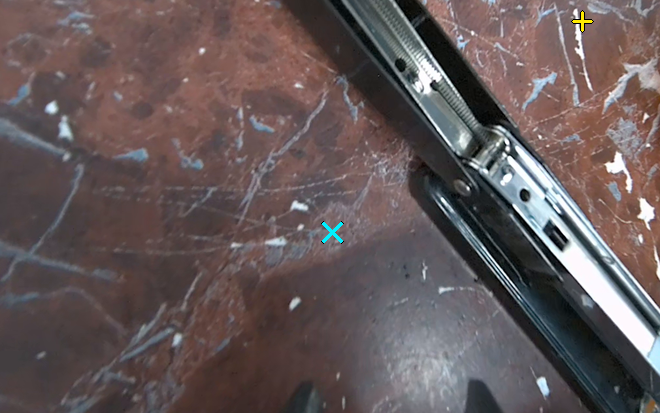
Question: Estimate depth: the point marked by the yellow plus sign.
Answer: Roughly 16.3 cm.

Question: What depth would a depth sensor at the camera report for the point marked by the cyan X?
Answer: The camera is 13.6 cm from the point marked by the cyan X.

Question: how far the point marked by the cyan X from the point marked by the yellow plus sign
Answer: Estimated: 13.2 cm.

